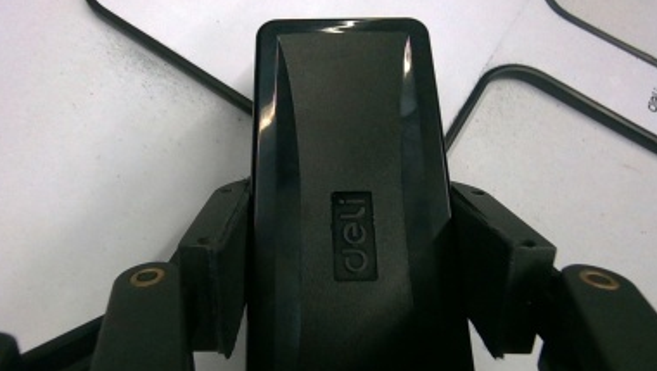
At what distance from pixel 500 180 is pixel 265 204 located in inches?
3.92

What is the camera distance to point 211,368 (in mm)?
103

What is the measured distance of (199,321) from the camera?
6.5cm

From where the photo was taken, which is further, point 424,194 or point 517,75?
point 517,75

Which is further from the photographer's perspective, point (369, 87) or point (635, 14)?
point (635, 14)

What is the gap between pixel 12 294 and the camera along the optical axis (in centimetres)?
11.1

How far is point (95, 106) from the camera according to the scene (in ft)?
0.448

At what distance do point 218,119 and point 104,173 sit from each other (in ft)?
0.144

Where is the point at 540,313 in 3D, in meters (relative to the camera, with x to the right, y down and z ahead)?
(0.037, 0.022, 0.066)

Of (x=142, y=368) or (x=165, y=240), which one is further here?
(x=165, y=240)

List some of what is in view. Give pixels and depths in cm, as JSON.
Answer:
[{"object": "black eraser", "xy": [350, 192], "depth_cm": 8.2}]

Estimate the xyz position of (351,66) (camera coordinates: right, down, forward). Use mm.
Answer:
(6, -29, 91)

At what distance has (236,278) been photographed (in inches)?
2.84

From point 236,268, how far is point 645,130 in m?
0.170

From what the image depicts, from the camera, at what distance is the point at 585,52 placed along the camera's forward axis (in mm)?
167

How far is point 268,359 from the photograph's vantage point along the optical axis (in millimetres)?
72

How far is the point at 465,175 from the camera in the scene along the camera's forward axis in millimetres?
142
